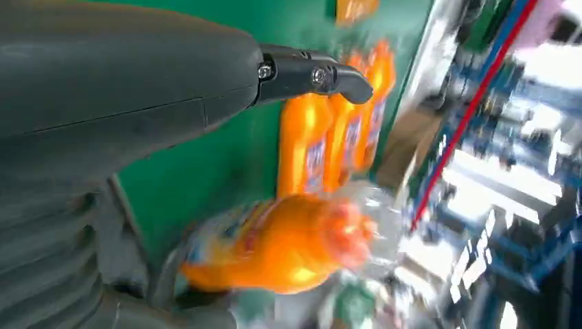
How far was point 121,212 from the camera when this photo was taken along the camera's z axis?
0.956 ft

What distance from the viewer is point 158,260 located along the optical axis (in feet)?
1.22

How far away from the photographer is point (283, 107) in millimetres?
430
